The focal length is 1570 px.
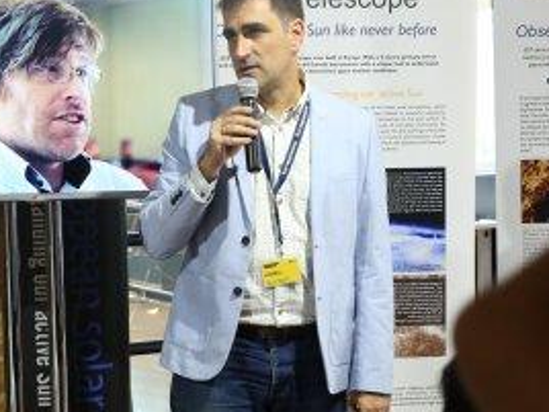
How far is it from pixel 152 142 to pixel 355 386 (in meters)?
0.91

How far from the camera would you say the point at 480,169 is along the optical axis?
7.15 metres

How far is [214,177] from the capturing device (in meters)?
3.78

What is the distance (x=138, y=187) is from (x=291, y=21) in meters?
0.64

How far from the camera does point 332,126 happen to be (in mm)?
3970

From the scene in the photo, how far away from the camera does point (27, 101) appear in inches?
166

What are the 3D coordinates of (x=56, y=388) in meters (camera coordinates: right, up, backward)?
(-0.61, -0.51, -4.39)

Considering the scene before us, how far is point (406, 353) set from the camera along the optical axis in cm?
481

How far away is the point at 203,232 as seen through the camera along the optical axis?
3883 millimetres

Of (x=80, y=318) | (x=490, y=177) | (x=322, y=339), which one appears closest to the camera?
(x=322, y=339)

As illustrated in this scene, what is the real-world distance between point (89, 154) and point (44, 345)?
2.15 ft

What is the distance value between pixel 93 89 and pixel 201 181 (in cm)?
64

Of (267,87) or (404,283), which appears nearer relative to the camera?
(267,87)

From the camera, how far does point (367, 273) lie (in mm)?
3975

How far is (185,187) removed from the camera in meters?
3.81

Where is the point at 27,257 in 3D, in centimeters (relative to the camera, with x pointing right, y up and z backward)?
(-71, -15, -452)

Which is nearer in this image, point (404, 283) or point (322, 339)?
point (322, 339)

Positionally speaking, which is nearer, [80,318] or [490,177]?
[80,318]

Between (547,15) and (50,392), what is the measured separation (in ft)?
6.43

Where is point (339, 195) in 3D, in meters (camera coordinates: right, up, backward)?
(0.16, 0.03, -3.94)

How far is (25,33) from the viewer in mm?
4181

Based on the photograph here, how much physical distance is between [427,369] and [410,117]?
778 millimetres

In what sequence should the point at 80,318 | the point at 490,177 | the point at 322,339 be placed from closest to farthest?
1. the point at 322,339
2. the point at 80,318
3. the point at 490,177
